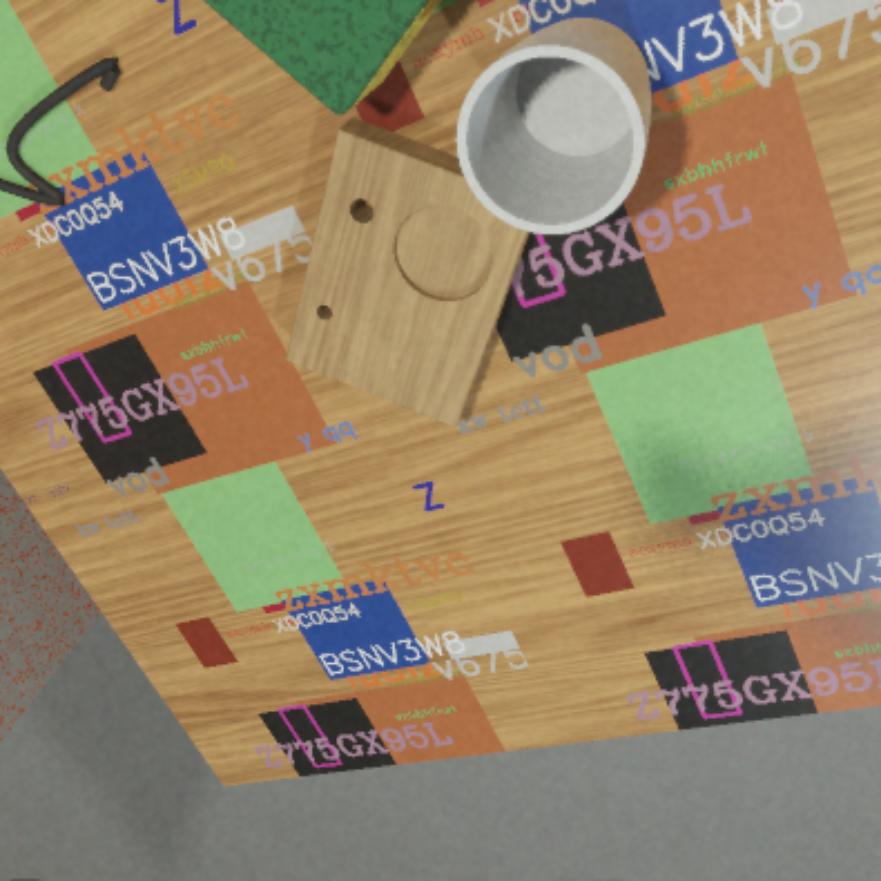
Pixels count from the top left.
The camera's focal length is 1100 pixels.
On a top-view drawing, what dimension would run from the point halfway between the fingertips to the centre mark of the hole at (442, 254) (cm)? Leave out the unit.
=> 7
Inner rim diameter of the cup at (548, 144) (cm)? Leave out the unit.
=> 5
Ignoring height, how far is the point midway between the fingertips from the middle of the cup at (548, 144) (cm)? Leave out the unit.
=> 3
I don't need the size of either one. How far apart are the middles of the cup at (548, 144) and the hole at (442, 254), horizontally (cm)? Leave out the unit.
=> 7
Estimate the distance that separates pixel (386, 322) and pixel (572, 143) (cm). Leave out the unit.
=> 9
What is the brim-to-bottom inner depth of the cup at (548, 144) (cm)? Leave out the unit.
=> 5
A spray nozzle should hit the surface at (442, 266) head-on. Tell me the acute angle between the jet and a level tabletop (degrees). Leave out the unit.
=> 90
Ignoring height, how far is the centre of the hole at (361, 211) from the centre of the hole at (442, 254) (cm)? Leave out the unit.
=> 3
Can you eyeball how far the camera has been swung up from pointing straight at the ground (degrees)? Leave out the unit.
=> 35
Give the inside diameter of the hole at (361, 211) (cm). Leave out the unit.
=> 1
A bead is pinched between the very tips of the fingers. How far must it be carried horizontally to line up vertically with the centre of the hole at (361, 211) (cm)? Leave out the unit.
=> 9
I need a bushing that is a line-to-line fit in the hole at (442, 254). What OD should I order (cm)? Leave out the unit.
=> 4
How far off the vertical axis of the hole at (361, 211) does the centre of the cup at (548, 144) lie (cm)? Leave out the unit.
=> 8
